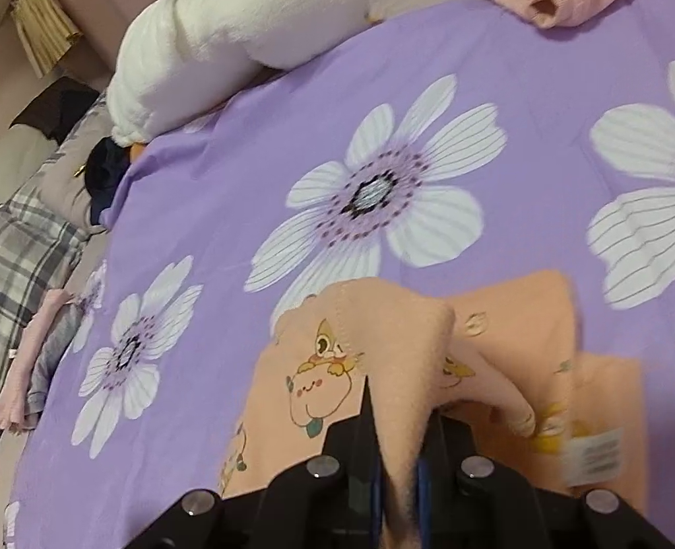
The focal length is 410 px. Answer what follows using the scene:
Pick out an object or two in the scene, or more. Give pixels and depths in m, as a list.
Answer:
- white plush pillow (216, 45): 0.437 m

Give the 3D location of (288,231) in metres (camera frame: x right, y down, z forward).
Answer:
(-0.047, -0.040, 0.381)

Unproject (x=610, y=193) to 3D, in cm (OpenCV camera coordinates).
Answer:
(16.2, -5.1, 20.1)

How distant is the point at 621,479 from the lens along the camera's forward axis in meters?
0.108

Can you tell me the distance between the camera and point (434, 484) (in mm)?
74

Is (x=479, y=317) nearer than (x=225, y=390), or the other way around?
(x=479, y=317)

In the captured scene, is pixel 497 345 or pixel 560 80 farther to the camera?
pixel 560 80

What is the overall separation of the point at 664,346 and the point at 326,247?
25.5 cm

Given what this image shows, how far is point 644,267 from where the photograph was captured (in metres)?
0.163

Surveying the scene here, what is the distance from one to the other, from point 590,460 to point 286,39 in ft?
1.594

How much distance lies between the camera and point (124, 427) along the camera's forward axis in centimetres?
34.6

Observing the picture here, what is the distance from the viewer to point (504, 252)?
0.748 ft

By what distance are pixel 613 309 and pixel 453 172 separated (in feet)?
0.559

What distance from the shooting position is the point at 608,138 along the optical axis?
0.717ft

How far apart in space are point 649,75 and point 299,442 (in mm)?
341

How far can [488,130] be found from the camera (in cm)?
29.6

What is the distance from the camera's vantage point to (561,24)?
27.4 centimetres

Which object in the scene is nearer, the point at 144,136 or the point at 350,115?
the point at 350,115
